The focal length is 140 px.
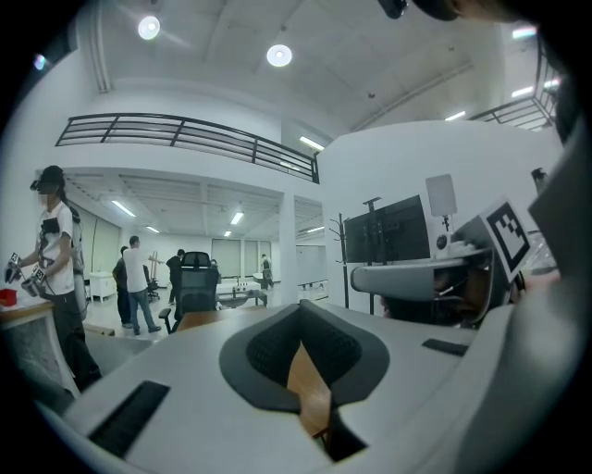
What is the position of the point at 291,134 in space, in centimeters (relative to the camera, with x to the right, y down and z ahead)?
(-20.6, -339.5, 407.7)

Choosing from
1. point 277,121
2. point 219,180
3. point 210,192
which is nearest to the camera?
point 219,180

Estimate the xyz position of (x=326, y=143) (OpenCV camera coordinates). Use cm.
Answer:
(106.4, -342.4, 453.3)

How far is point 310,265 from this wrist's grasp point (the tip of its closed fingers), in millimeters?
3223

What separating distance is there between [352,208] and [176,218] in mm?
5329

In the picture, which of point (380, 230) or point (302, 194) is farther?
point (302, 194)

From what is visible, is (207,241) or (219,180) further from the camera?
(207,241)

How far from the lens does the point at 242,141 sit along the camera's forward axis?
94.69 inches

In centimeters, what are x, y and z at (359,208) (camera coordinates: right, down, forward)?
(109.0, -48.7, 234.4)

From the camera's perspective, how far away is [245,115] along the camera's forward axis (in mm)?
2686

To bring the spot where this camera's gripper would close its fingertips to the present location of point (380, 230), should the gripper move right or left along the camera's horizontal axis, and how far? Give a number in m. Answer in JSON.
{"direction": "right", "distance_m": 1.006}

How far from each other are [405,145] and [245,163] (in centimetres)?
265.3

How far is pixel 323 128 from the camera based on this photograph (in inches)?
153.88

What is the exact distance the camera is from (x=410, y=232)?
1.362 m

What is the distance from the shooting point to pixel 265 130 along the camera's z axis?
9.674ft

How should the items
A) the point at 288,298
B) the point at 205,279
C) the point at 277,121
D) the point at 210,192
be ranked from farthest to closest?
the point at 277,121, the point at 210,192, the point at 288,298, the point at 205,279

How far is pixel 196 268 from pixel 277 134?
11.561 feet

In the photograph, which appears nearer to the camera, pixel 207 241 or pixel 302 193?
pixel 302 193

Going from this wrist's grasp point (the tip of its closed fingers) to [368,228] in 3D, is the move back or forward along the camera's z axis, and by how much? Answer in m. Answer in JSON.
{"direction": "forward", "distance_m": 1.647}

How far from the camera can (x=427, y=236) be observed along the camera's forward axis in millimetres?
1196

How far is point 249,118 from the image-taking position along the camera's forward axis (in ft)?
8.943

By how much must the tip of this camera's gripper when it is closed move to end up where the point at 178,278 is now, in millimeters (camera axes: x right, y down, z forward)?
(-1324, 413, 1130)

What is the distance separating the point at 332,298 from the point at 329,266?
26.88 inches

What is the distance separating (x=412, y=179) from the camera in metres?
1.584

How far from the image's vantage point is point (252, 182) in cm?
226.0

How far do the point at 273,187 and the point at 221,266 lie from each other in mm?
5496

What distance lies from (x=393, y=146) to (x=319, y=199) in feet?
5.975
